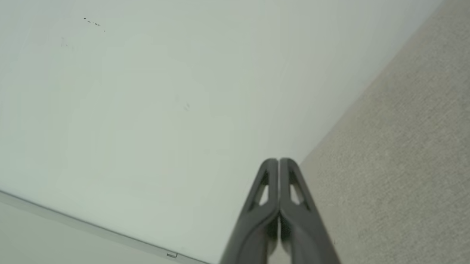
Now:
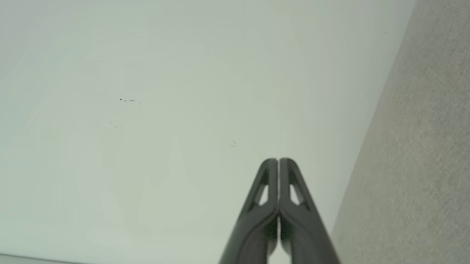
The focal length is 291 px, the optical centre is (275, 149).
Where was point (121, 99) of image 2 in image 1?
[82, 15]
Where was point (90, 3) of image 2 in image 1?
out of view
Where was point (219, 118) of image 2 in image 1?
[181, 76]
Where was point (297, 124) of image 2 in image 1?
[257, 111]
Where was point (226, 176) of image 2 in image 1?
[167, 136]
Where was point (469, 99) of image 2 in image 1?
[429, 140]
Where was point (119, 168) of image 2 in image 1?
[49, 88]
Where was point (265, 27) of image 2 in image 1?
[262, 7]
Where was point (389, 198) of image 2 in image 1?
[329, 203]
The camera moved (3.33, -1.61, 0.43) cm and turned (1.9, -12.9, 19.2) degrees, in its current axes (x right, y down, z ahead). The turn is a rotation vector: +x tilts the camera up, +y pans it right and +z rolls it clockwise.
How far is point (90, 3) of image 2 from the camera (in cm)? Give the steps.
Same point in image 1: out of view, so can't triangulate
Estimated depth ~ 55.7 cm
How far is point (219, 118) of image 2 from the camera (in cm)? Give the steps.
Same point in image 1: (181, 76)
Lens distortion: small
Without the rotation = (181, 76) rotated by (-1.9, 12.9, -19.2) degrees = (233, 112)
Parallax in x = 233 - 219 = 14 px
Pixels from centre = 233 - 275 = -42 px
Depth = (focal length * move right - pixels from centre * move ahead) / parallax = (291 * 3.33 - (-42) * 0.43) / 14 = (969.03 - (-18.06)) / 14 = 987.09 / 14 = 70.5 cm
